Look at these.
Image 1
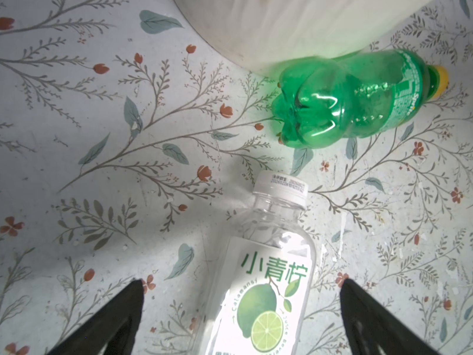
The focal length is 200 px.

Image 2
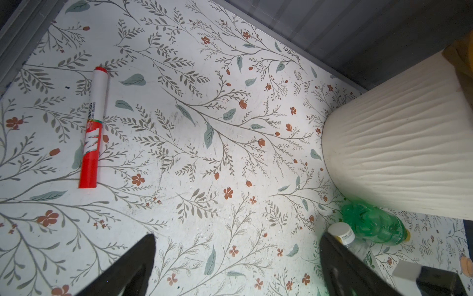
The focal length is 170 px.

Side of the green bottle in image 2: right.
